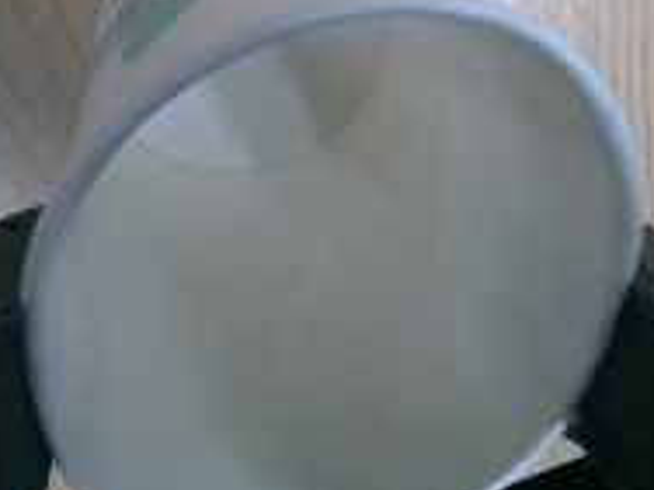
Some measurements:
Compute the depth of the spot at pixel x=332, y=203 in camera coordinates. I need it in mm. approx. 136 mm
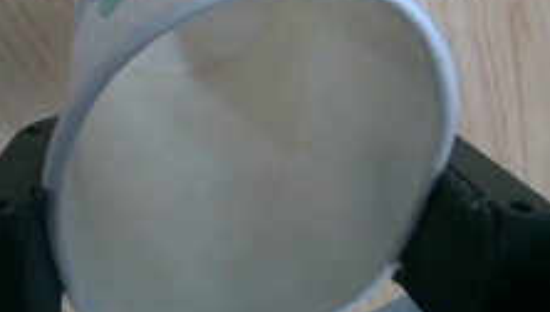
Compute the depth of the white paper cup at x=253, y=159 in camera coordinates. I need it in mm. approx. 117 mm
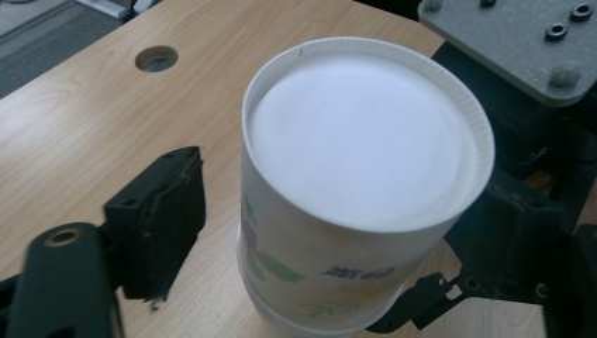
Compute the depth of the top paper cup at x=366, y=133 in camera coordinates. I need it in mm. approx. 84 mm
